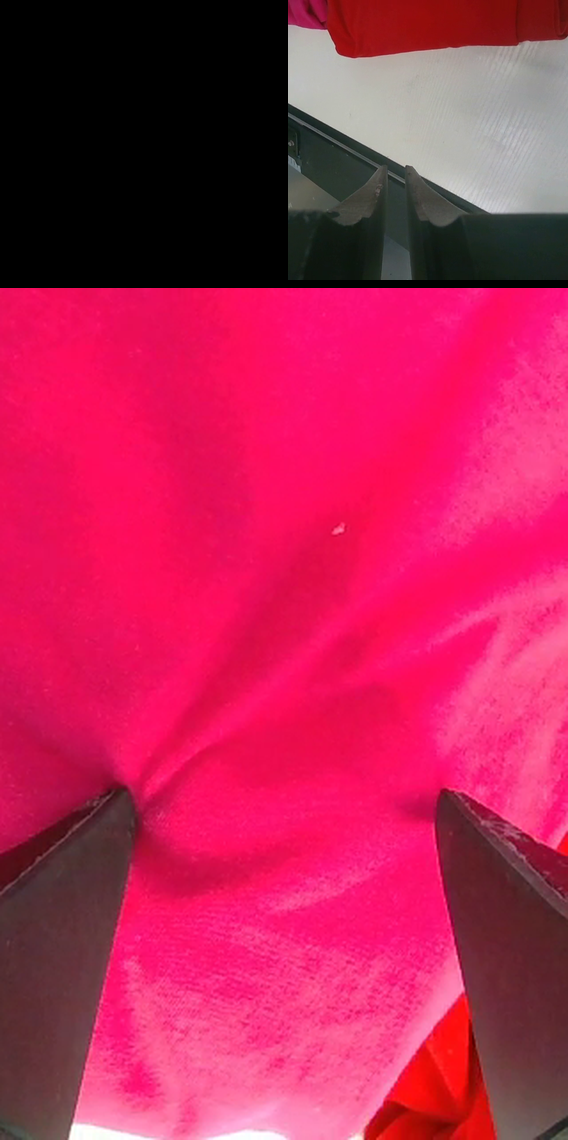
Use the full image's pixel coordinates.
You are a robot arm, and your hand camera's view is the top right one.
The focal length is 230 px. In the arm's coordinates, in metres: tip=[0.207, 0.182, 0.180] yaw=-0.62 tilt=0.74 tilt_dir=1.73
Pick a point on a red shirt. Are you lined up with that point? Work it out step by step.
Red shirt: at (433, 23)
Where the gripper would land if lowered straight down: (469, 111)
Offset right in the image ≈ -0.038 m
Offset up in the image ≈ 0.097 m
Image right, in the arm's axes = (cos(yaw), sin(yaw)) = (cos(-0.62), sin(-0.62)) = (0.814, -0.581)
Image up, in the arm's axes = (-sin(yaw), cos(yaw)) = (0.581, 0.814)
Move = offset right × image right + offset up × image up = -0.038 × (0.814, -0.581) + 0.097 × (0.581, 0.814) = (0.025, 0.101) m
Goal = tip + move = (0.207, 0.182) + (0.025, 0.101) = (0.232, 0.283) m
Length of the move = √(0.025² + 0.101²) = 0.104 m
Lined up (within 0.02 m)? 0.104 ≥ 0.02, so no
